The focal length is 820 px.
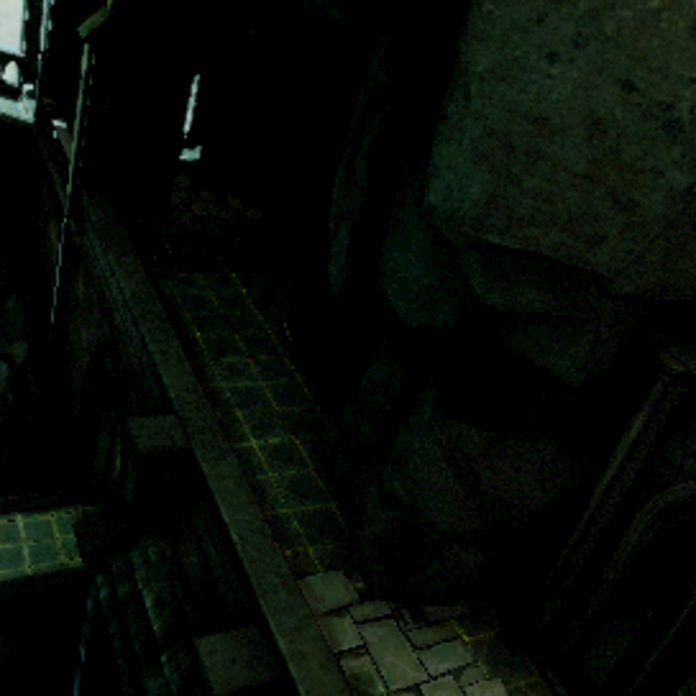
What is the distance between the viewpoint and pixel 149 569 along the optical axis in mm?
14845

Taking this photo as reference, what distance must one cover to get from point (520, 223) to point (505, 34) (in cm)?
216

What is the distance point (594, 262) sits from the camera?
30.9 feet

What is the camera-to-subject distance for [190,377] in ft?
53.2

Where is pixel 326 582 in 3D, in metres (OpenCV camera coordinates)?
(-0.40, 3.79, 13.94)

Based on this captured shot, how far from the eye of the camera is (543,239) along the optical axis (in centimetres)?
953

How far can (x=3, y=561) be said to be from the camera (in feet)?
67.9

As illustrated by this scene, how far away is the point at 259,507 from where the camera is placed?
1392cm

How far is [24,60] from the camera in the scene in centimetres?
2784

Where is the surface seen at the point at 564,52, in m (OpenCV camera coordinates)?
(2.19, -3.05, 8.23)

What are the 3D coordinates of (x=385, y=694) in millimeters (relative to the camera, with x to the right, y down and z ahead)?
(501, 5017, 12612)

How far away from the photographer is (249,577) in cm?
1273

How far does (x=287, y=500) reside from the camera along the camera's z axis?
15.3m
